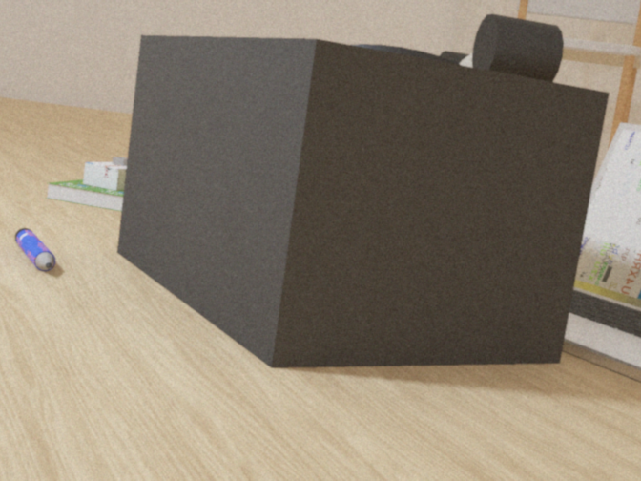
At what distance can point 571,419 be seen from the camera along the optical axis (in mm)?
609

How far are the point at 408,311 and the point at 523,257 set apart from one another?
0.108 m

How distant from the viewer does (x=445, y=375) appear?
0.672m

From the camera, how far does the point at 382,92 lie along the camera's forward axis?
628 millimetres

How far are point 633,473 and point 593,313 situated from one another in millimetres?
415

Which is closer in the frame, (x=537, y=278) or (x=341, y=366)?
(x=341, y=366)

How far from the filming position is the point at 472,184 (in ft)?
2.225

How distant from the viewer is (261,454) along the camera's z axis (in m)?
0.477

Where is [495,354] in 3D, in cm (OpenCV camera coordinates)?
(13.6, 8.8, 72.0)

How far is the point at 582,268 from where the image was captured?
1078 millimetres

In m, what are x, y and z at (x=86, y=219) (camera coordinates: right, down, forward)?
(-0.284, -0.025, 1.138)

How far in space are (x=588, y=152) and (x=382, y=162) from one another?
0.614 ft

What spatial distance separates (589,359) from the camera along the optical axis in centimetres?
76.9

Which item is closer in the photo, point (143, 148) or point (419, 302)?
point (419, 302)

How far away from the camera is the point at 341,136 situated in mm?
620

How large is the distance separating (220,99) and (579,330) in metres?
0.380

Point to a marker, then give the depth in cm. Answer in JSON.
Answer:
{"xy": [35, 249], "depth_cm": 83.4}
